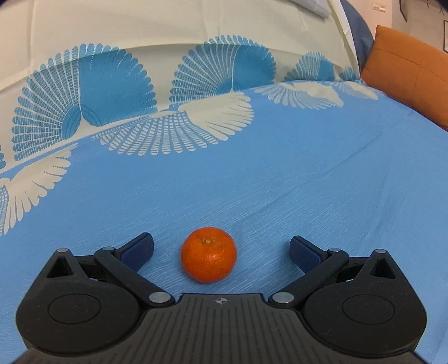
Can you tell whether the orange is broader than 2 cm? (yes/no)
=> Yes
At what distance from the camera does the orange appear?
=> 12 cm or so.
